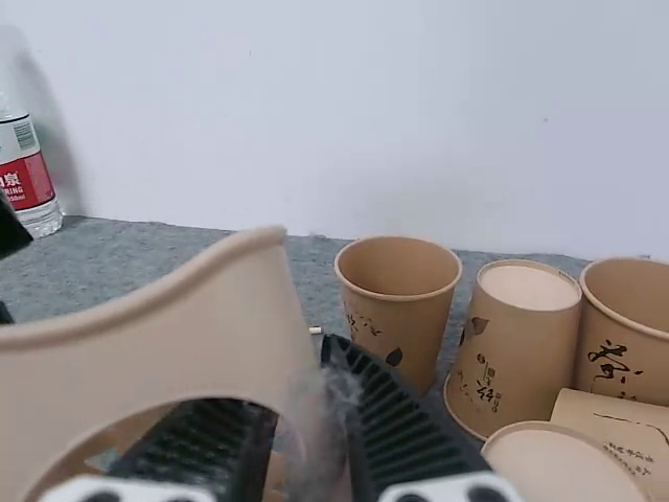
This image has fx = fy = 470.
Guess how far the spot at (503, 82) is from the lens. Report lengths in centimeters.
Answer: It's roughly 39.3 cm from the lens.
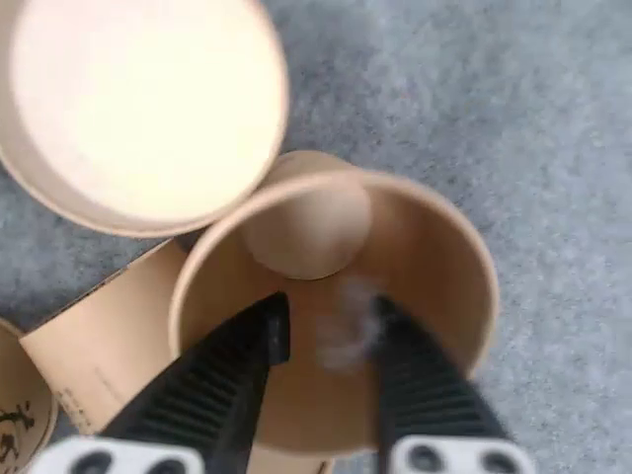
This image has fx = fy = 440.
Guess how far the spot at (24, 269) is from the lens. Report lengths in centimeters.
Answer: It's roughly 15.7 cm from the lens.
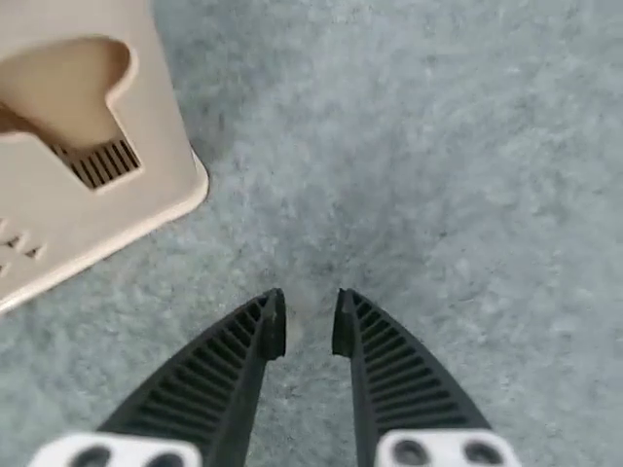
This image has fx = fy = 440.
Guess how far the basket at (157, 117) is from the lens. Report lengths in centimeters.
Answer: It's roughly 16.2 cm from the lens.
